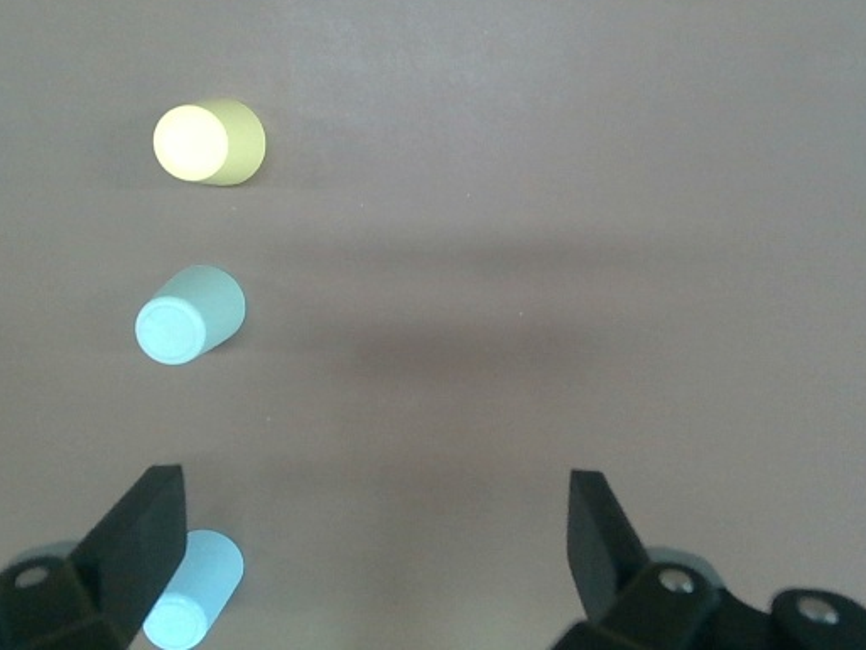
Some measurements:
- What's the distance from the claw tips to the light blue cup at (198, 308)? A rough figure will do.
- 39 cm
